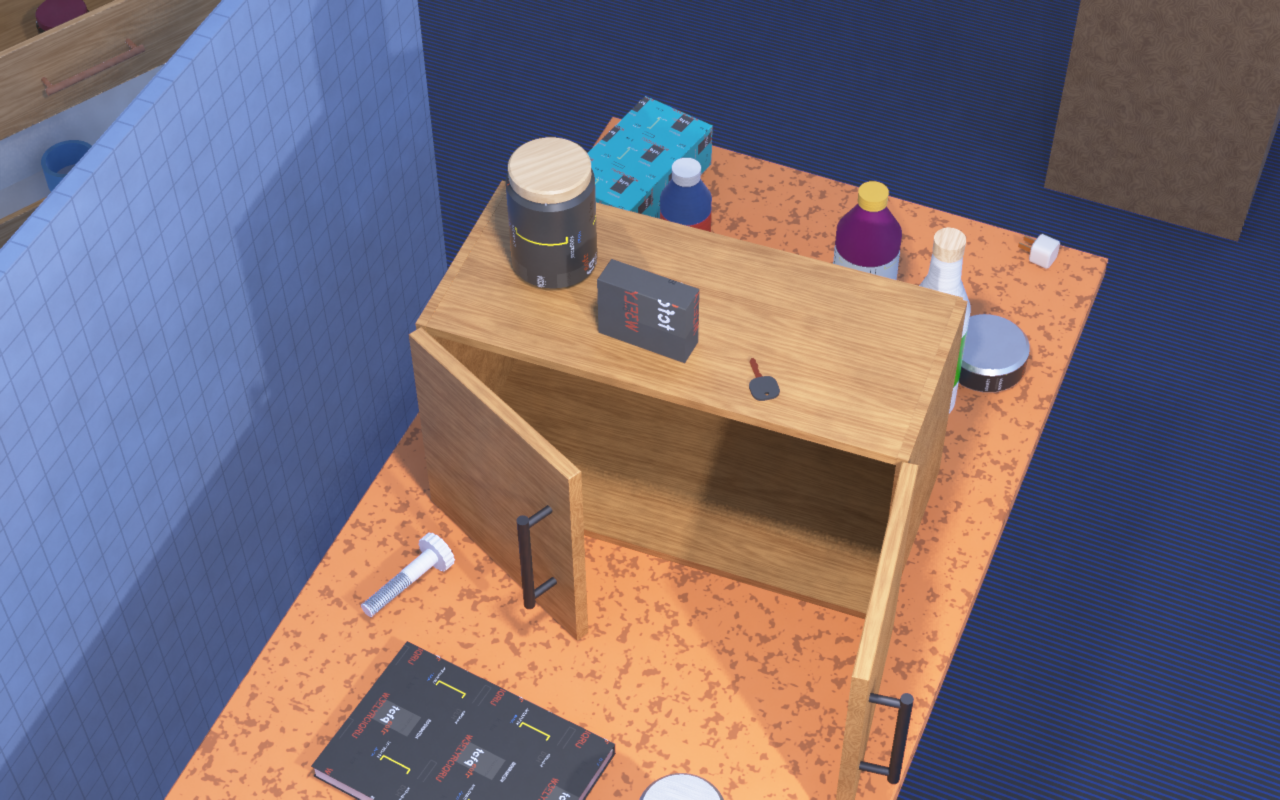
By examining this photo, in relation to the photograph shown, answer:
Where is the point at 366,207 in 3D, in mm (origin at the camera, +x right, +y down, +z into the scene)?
(-326, -229, 2444)

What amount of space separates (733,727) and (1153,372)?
171.5 centimetres

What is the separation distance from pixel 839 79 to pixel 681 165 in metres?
1.772

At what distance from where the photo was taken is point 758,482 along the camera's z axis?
202.4 cm

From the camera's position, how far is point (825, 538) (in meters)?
1.979

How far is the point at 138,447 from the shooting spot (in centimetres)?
210.3

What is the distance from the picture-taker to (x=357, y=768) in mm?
1808

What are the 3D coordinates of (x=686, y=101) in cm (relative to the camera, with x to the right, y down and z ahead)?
(8.6, -55.2, 379.6)

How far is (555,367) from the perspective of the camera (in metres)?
1.819

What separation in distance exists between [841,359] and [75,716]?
91.8cm

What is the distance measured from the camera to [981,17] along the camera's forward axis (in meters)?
3.948

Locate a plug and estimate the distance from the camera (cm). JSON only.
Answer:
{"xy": [1041, 250], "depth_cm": 220.9}

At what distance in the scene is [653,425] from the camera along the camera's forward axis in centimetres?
207.3

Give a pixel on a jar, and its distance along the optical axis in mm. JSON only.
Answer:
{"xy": [552, 213], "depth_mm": 1792}

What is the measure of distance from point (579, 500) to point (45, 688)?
2.180 feet

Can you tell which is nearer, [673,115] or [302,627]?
[302,627]

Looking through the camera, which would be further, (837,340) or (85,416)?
(85,416)

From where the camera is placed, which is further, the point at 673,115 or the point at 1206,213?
the point at 1206,213

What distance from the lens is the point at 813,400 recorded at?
178.3cm
